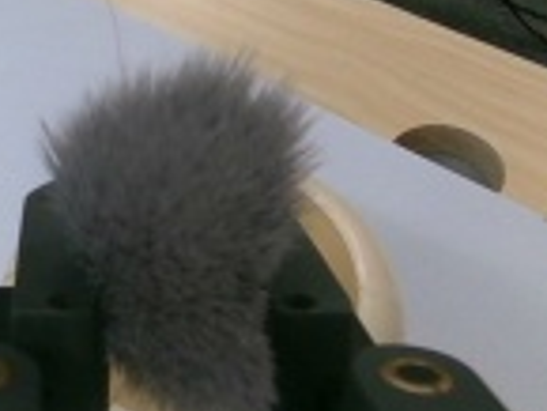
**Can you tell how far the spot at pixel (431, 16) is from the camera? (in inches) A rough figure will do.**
It's roughly 58 inches from the lens.

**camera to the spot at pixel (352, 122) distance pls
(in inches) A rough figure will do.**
Somewhere near 16 inches.

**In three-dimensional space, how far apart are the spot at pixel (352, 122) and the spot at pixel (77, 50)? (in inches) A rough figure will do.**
Estimated: 5 inches.

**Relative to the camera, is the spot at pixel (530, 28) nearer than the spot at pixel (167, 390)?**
Nope

